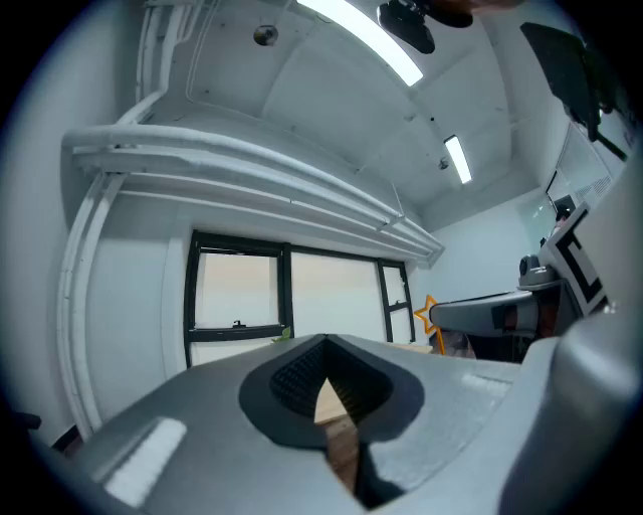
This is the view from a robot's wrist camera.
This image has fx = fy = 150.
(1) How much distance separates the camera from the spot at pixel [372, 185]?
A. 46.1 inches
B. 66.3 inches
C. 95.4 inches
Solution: C. 95.4 inches
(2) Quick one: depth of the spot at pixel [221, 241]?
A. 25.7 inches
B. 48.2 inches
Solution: B. 48.2 inches
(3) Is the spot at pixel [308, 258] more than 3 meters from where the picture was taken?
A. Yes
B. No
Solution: B. No
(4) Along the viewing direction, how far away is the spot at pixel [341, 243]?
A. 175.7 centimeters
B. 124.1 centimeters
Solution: A. 175.7 centimeters
